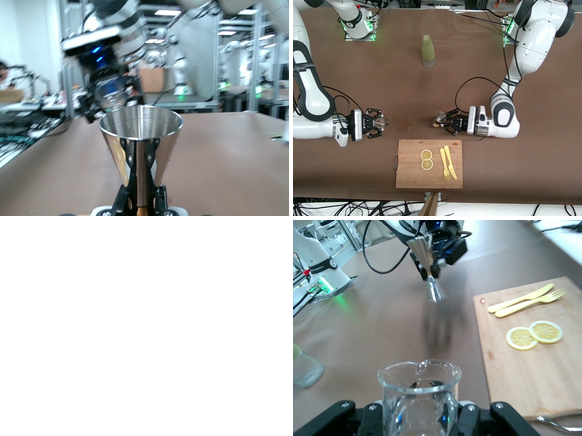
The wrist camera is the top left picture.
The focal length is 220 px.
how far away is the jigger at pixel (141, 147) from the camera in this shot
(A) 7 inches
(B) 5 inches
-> (B) 5 inches
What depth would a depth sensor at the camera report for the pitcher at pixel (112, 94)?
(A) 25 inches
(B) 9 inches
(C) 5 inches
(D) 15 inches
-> (D) 15 inches
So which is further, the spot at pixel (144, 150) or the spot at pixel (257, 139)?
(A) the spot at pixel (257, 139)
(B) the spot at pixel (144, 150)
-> (A) the spot at pixel (257, 139)
